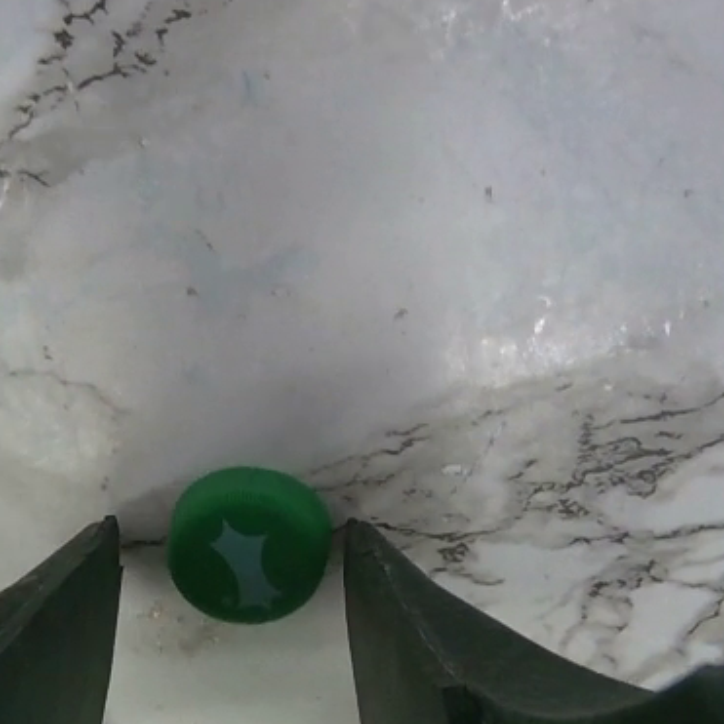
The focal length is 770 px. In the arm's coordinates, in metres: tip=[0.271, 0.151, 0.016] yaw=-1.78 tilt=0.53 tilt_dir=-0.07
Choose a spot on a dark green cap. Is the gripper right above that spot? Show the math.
Dark green cap: at (248, 545)
Spot straight below the gripper: (229, 544)
Offset right in the image ≈ 0.004 m
Offset up in the image ≈ 0.002 m
Image right, in the arm's axes = (cos(yaw), sin(yaw)) = (cos(-1.78), sin(-1.78)) = (-0.208, -0.978)
Image up, in the arm's axes = (-sin(yaw), cos(yaw)) = (0.978, -0.208)
Move = offset right × image right + offset up × image up = 0.004 × (-0.208, -0.978) + 0.002 × (0.978, -0.208) = (0.001, -0.004) m
Target = tip + move = (0.271, 0.151) + (0.001, -0.004) = (0.272, 0.147) m
Length of the move = √(0.001² + (-0.004)²) = 0.004 m
Lined up (within 0.02 m)? 0.004 < 0.02, so yes
